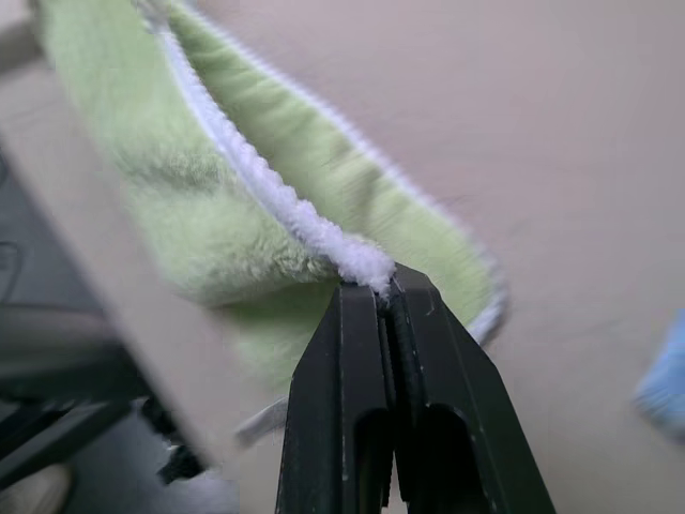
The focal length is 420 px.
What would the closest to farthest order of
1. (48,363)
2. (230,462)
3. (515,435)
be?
1. (515,435)
2. (230,462)
3. (48,363)

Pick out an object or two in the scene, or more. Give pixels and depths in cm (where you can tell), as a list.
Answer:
- towel [204, 226]
- blue cloth [668, 381]: 16.0 cm

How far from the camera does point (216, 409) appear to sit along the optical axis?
7.03 inches

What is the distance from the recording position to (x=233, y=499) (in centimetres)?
16.4

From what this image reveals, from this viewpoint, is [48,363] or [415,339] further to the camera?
[48,363]

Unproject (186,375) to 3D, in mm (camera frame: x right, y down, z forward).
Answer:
(-68, 53, 187)

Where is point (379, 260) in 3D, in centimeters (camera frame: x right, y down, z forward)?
(0.8, 0.1, 8.6)

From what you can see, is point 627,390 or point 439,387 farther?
point 627,390

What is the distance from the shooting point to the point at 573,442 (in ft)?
0.539

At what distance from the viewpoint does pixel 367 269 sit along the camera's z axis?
3.31 inches

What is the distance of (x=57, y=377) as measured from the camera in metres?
0.443

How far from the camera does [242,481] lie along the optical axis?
0.167 m

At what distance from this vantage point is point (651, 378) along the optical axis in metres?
0.168

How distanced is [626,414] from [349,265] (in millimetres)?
153

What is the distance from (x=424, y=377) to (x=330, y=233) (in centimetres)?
4.1

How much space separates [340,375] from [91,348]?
495 millimetres

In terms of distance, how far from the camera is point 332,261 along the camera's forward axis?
9.2cm

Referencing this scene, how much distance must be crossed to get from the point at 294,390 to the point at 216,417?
0.131m
